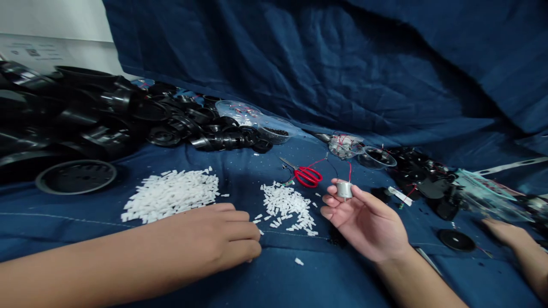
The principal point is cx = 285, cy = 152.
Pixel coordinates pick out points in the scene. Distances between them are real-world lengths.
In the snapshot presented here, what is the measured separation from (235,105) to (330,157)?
471mm

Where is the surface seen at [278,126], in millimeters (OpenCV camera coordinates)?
(-27, -142, 550)

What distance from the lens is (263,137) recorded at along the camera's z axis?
1.353 ft

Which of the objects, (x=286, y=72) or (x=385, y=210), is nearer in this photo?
(x=385, y=210)

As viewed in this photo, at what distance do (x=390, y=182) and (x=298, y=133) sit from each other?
428 millimetres

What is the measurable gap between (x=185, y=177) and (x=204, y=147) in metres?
0.085

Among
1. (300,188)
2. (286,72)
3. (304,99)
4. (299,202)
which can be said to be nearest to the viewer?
(299,202)

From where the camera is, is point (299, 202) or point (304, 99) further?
point (304, 99)

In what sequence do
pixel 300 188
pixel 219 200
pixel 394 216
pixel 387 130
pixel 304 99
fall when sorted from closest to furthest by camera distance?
pixel 394 216 < pixel 219 200 < pixel 300 188 < pixel 304 99 < pixel 387 130

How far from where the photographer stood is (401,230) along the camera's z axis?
18.4cm

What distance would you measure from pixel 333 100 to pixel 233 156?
37.9cm

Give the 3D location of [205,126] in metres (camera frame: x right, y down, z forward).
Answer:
(-0.188, -0.081, 0.315)

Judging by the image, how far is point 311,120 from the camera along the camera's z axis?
0.513m

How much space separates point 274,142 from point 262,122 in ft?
0.527

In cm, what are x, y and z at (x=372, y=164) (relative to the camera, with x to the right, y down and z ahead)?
(34.8, 6.1, 53.8)

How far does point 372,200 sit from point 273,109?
430 millimetres

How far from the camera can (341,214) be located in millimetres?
242

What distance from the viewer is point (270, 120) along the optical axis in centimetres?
55.1

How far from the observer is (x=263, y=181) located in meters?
0.299

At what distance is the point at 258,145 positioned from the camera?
1.220 feet

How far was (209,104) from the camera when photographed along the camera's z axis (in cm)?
38.7

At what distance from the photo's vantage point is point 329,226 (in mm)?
269

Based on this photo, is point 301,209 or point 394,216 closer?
point 394,216
